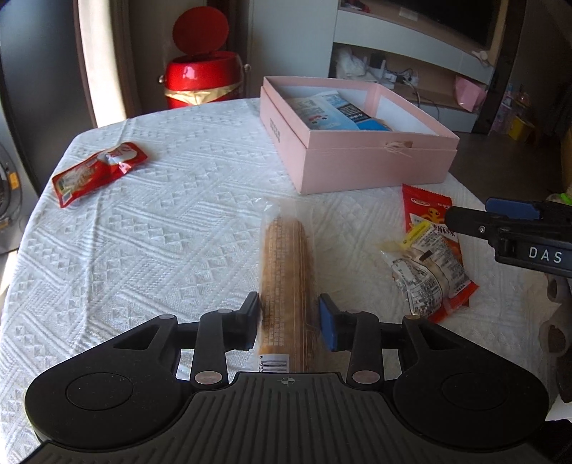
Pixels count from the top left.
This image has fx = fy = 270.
What's the straight distance from the pink box near (358,161) over to the spot at (181,150)? A rough figure will do. Reply in plain English. -> The distance separating the pink box near (358,161) and the spot at (181,150) is roughly 21 centimeters.
depth check: the table near (161,232) beyond the spot at (181,150)? (yes/no) -> No.
Out of the spot at (478,86) and the long cracker pack near (286,282), which one is the farther away? Reply in plain English. -> Given the spot at (478,86) and the long cracker pack near (286,282), the farther one from the lens is the spot at (478,86).
Say the depth of the pink box near (358,161). A rough figure will do. Reply in plain English. -> Looking through the camera, the pink box near (358,161) is about 24 centimeters away.
Say which is nearer to the lens: the spot at (402,109) or the spot at (474,123). Reply in plain English. -> Looking at the spot at (402,109) and the spot at (474,123), the camera sits closer to the spot at (402,109).
What's the depth to the spot at (260,304)? A rough figure will do. Reply in plain English. -> The range from the camera to the spot at (260,304) is 14 centimeters.
Checking: how far is the spot at (191,264) from my camera right now? A rough figure will do. Reply in plain English. -> The camera is separated from the spot at (191,264) by 20 centimeters.
